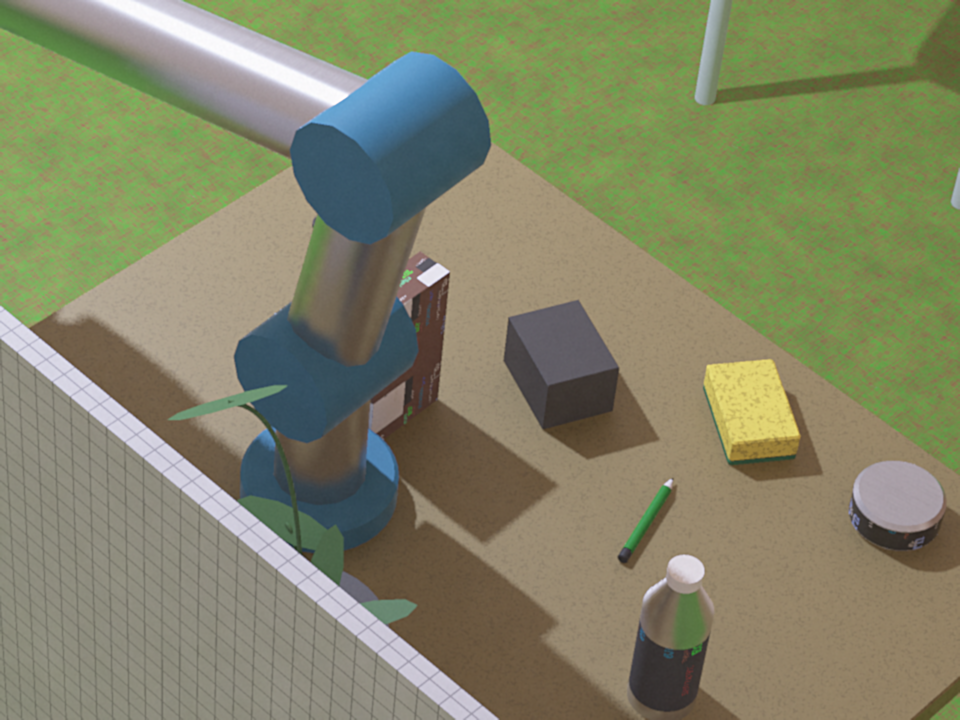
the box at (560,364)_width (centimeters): 9
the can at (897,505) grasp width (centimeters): 8
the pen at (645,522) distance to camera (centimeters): 272
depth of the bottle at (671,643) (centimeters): 250
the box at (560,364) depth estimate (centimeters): 278
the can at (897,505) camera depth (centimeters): 272
